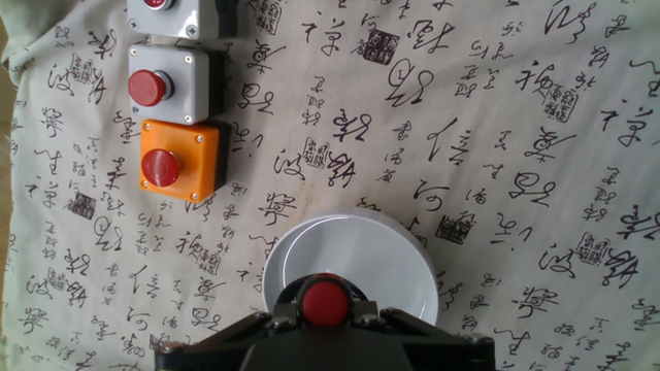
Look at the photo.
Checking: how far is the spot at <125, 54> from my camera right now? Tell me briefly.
53.4 centimetres from the camera.
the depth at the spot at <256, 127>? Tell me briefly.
52.9 centimetres or so.
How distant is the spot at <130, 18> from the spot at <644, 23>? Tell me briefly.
That's roughly 46.7 centimetres.
